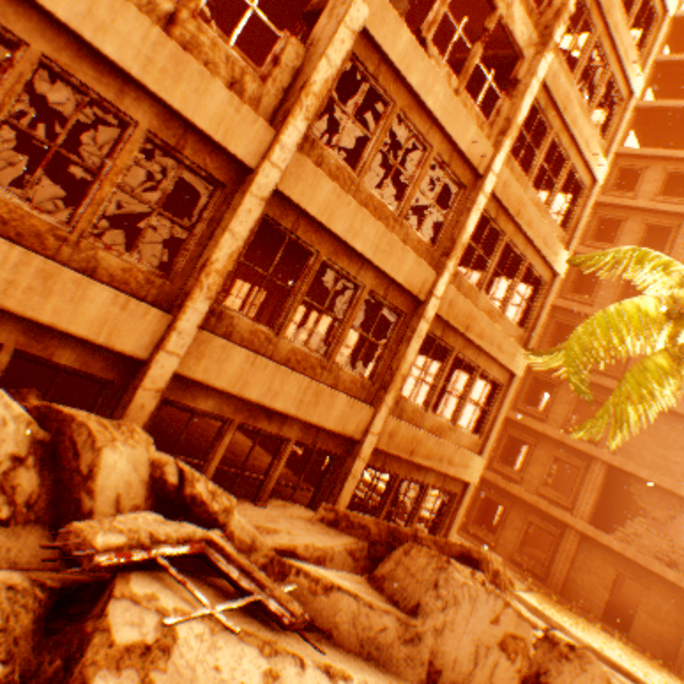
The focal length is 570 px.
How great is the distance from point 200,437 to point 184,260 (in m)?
9.95

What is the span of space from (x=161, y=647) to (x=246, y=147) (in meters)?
5.84

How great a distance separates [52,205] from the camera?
12748 millimetres

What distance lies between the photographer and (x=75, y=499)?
5847mm

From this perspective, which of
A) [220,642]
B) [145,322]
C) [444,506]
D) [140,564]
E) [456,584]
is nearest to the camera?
[220,642]

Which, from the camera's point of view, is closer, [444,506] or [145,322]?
[145,322]

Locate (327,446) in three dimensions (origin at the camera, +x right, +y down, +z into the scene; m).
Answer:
(-0.26, 1.83, 11.00)

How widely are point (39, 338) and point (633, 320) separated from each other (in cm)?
1023

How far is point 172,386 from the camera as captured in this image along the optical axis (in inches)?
325

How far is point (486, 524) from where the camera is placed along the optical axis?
31.2m

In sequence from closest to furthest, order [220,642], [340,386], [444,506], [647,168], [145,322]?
1. [220,642]
2. [145,322]
3. [340,386]
4. [444,506]
5. [647,168]

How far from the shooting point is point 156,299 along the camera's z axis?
761cm

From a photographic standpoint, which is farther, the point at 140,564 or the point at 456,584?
the point at 456,584

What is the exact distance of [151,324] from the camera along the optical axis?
755 cm

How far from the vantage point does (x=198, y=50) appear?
681cm

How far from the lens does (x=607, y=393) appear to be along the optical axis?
87.8ft

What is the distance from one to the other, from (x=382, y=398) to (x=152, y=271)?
552 cm

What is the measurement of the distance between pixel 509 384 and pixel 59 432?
11806mm

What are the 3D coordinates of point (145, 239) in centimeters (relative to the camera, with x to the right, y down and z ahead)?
(-529, -286, 1505)

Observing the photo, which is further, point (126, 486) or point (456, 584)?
point (126, 486)

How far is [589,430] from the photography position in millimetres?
11611

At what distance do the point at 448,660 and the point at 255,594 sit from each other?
2.05 m

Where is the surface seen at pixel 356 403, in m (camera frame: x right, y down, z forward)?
(0.27, 1.06, 10.99)
